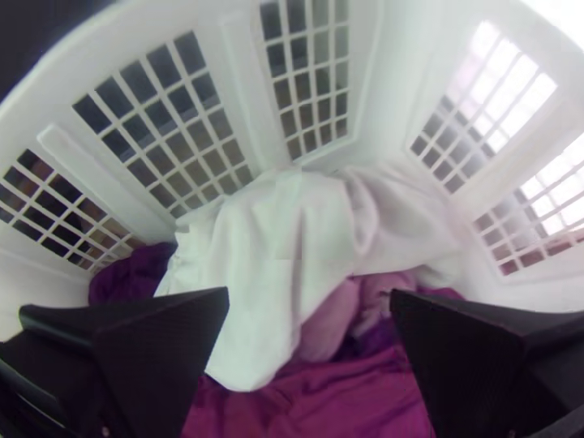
(1) I'd like to know the distance between the bunched white cloth seen at (270, 268) and the spot at (262, 97). (Unit: inches) Number only.
Solution: 6
(2) The bunched white cloth seen at (270, 268) or the spot at (262, 97): which one is farther away from the camera?
Solution: spot at (262, 97)
(3) Of the spot at (458, 329) and the spot at (251, 281), which has the smaller depth?
Solution: spot at (458, 329)
(4) I want to know how far the spot at (127, 150) is from the camera. (Unit: inches) Number only.
Solution: 8
(5) What's farther from the viewpoint: the spot at (394, 394) or the spot at (244, 170)?
Solution: spot at (244, 170)
